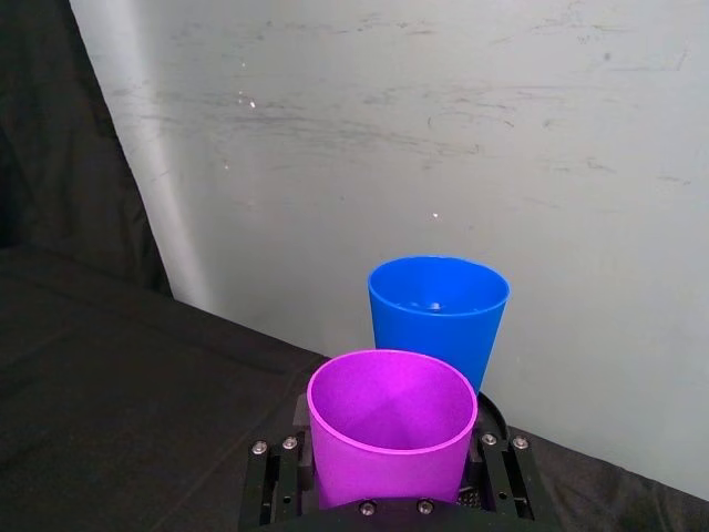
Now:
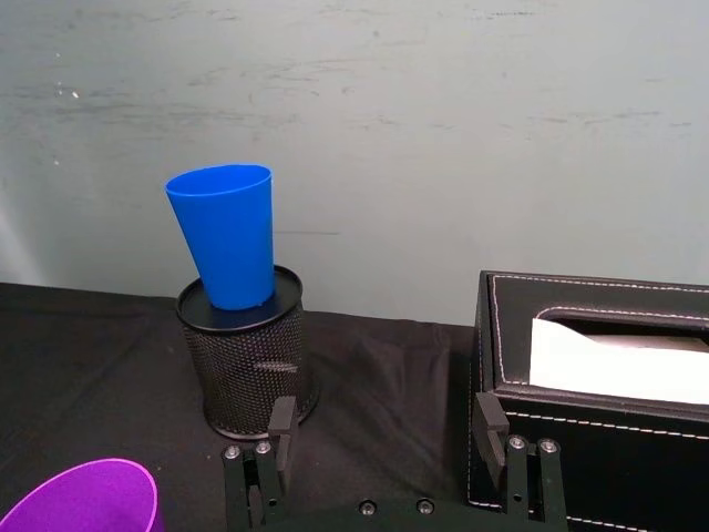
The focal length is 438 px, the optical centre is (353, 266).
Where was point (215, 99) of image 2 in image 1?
[390, 120]
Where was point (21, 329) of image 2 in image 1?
[170, 359]
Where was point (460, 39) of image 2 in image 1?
out of view
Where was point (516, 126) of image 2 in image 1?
out of view
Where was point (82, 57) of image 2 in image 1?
[264, 68]
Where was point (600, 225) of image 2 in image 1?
out of view
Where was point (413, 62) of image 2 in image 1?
[655, 95]
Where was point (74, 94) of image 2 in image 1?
[252, 104]
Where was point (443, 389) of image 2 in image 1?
out of view
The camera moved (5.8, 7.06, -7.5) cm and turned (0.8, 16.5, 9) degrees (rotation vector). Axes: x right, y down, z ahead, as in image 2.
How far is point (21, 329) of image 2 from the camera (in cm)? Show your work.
Same point in image 1: (170, 359)
Lens distortion: small
With the camera's turn undone = (170, 359) rotated by (-0.8, -16.5, -9) degrees = (18, 427)
Shift in y = 427 − 329 = 98 px
Pixels from centre = 427 − 266 = 161 px
Depth = (focal length × move down − pixels from centre × move ahead) ÷ shift = (438 × 7.06 − 161 × (-7.5)) ÷ 98 = (3092.28 − (-1207.5)) ÷ 98 = 4299.78 ÷ 98 = 43.9 cm
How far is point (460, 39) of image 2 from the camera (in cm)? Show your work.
Same point in image 1: out of view, so can't triangulate
Estimated depth ≈ 55.2 cm
